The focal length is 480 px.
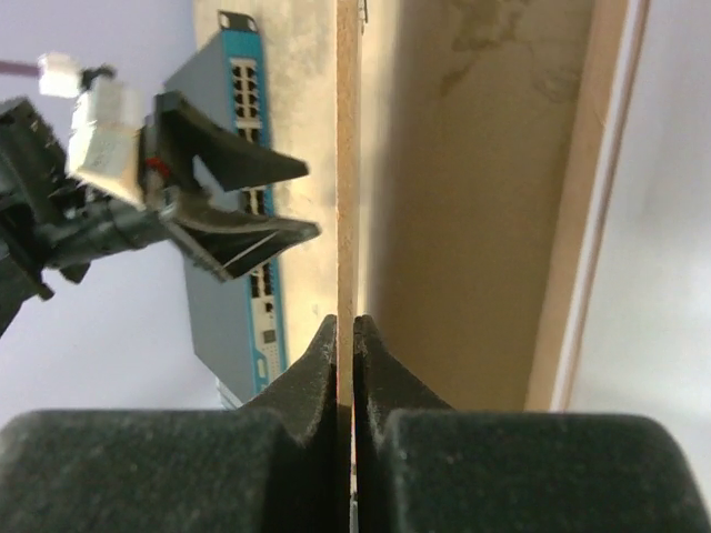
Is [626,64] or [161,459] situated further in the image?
[626,64]

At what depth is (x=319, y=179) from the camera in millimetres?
460

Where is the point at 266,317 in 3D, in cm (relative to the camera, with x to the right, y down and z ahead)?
(-10.6, 6.0, 57.3)

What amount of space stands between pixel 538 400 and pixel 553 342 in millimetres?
39

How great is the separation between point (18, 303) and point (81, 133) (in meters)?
0.147

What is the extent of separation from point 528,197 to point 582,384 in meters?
0.104

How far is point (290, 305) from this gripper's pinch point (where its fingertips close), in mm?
417

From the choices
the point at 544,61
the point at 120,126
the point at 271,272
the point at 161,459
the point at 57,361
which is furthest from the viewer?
the point at 57,361

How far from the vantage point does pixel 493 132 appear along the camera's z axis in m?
0.280

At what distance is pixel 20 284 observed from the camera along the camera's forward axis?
0.330 metres

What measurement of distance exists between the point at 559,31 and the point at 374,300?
9.39 inches

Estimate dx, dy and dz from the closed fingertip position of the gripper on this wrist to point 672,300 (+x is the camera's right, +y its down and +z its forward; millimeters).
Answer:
(141, -3, 60)

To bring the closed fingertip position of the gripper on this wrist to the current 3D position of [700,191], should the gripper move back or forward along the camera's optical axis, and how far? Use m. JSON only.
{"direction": "forward", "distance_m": 0.046}

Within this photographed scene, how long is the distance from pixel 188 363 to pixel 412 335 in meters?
0.585

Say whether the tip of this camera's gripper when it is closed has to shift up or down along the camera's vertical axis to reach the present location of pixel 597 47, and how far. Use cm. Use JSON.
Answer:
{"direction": "up", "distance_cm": 11.7}

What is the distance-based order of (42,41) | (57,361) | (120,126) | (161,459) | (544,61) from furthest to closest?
(57,361) > (42,41) > (120,126) > (544,61) > (161,459)

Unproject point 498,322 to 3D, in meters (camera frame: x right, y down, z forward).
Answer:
(0.088, 0.035, 0.296)

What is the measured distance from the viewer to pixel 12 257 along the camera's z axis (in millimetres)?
323

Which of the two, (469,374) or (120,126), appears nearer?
(120,126)

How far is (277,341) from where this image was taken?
582 mm

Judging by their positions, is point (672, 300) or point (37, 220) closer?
point (672, 300)

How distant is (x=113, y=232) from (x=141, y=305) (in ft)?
1.573

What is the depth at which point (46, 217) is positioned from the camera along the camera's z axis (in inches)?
13.11

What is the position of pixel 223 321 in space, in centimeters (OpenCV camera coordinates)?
(-17.8, 7.4, 65.1)

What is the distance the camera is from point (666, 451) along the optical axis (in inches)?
1.28

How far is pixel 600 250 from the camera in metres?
0.235

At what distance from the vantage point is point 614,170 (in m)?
0.224
